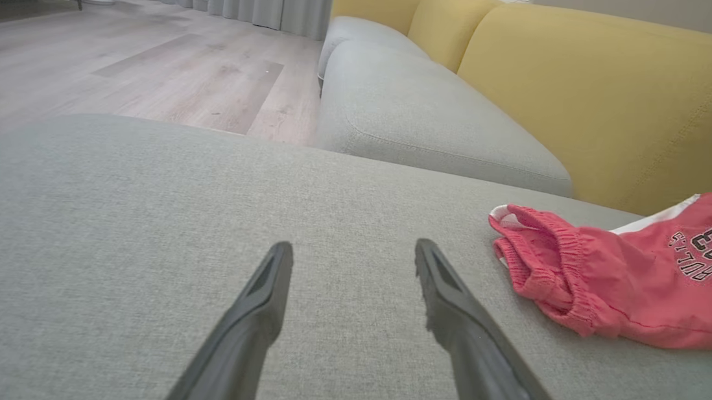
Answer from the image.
Input: Roughly how far is the elastic waistband at <552, 267> from the spot at <215, 387> in the actual scene?
Output: 10.1 inches
Input: Need depth of the spot at <415, 17> from the camera.
Output: 99.2 inches
Input: How far are the spot at <656, 153> and the spot at <128, 230> from each other?
Output: 34.2 inches
Input: Need the closer of the elastic waistband at <552, 267> and the spot at <215, 387> to the camera.
Output: The spot at <215, 387>
Input: Camera distance of the spot at <176, 80>?
Output: 60.6 inches
Input: how far away is the spot at <656, 153> from the camera in this shot
Output: 24.5 inches
Input: The spot at <141, 135> — depth?
Output: 13.5 inches
Input: What's the distance between the spot at <387, 57> and the spot at <415, 17>?
Output: 63.9 inches
